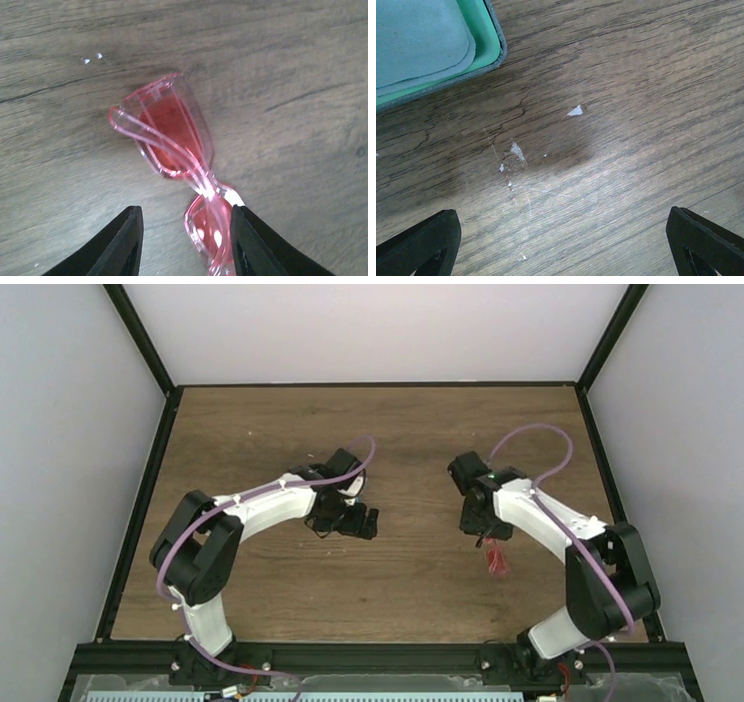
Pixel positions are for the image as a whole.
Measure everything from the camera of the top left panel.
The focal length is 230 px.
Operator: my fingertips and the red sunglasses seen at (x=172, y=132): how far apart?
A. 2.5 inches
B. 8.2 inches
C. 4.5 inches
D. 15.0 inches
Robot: A.
